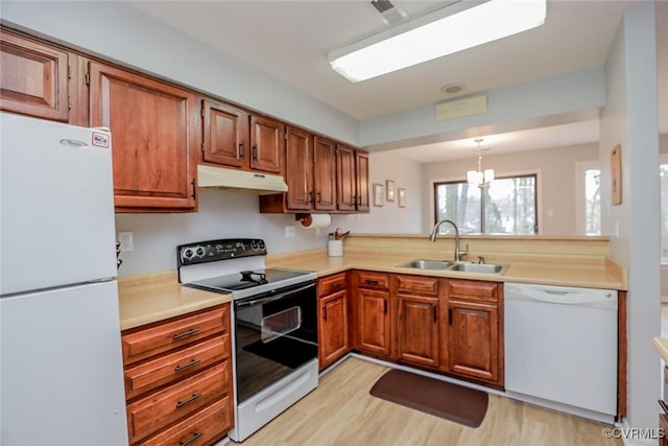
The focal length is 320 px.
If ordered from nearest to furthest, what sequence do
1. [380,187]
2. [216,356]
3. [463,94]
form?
[216,356]
[463,94]
[380,187]

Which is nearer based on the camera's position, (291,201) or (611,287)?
(611,287)

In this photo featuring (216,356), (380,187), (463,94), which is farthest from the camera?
(380,187)

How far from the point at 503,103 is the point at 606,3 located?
1007 millimetres

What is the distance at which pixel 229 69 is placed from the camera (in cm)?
212

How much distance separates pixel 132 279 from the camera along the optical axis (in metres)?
1.90

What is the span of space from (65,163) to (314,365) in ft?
6.38

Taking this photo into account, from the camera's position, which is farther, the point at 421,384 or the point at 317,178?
the point at 317,178

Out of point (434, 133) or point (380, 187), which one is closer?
point (434, 133)

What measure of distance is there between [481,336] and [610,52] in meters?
2.09

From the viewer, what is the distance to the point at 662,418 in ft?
3.08

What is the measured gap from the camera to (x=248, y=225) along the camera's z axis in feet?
8.69

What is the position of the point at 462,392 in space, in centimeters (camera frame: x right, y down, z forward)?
(93, 123, 230)

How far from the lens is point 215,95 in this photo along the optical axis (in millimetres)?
2037

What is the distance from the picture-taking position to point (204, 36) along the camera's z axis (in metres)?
1.90

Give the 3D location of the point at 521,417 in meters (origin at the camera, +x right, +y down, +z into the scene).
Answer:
(1.19, 1.23, 2.01)

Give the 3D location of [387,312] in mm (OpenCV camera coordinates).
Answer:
(448, 749, 2645)

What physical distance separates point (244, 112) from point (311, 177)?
810 mm

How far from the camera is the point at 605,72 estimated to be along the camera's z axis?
2.26m

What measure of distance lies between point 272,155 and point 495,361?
219 centimetres

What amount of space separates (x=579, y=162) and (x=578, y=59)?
399cm

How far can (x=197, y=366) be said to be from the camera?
5.36ft

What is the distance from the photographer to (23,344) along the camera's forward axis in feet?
3.46
